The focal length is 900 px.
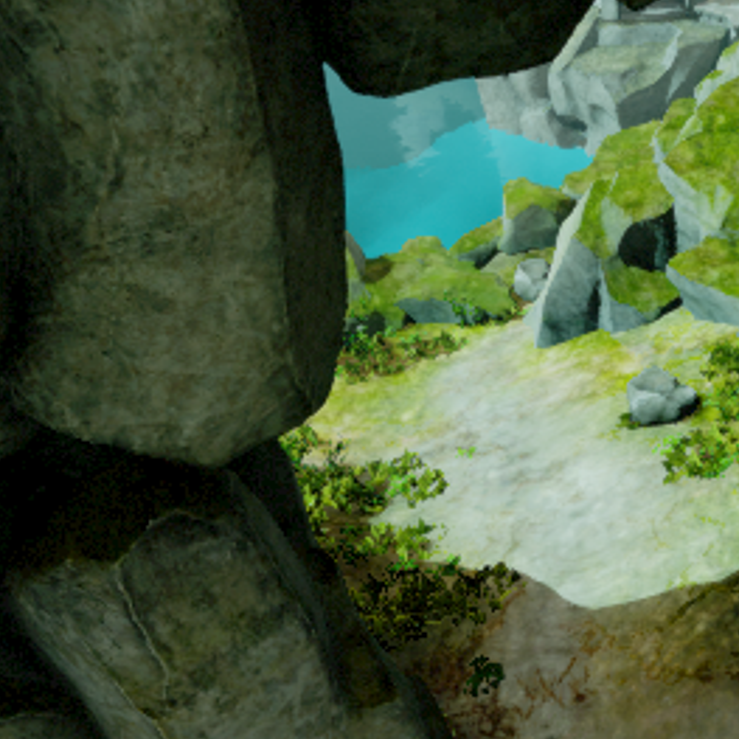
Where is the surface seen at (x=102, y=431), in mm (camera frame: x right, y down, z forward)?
(-1791, 470, 6241)

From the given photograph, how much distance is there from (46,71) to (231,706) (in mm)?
5729

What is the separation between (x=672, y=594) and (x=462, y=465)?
259 inches

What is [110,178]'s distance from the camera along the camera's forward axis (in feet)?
16.8

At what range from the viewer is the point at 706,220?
18666mm

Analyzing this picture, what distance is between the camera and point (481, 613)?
512 inches

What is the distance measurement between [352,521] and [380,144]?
54247 millimetres

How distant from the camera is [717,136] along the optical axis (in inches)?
783

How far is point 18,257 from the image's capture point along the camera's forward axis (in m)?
5.29

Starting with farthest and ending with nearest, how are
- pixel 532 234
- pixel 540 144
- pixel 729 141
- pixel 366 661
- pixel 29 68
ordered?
pixel 540 144, pixel 532 234, pixel 729 141, pixel 366 661, pixel 29 68

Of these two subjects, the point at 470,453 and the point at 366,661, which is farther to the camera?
the point at 470,453

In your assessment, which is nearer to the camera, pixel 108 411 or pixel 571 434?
pixel 108 411

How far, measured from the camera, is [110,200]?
5.22m

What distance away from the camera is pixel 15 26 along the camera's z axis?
468 centimetres

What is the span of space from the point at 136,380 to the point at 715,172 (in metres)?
16.3

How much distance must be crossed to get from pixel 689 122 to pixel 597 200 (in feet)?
8.78

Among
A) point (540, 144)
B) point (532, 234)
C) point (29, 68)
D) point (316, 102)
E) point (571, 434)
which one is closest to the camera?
point (29, 68)

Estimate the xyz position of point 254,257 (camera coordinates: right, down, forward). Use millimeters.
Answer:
(-690, -632, 5829)

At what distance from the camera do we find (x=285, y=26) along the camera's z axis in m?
5.35

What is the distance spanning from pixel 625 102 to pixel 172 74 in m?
40.3

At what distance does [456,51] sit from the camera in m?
5.93

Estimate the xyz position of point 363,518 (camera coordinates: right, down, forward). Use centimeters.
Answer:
(-8, 287, 1662)

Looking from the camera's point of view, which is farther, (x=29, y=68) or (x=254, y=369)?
(x=254, y=369)
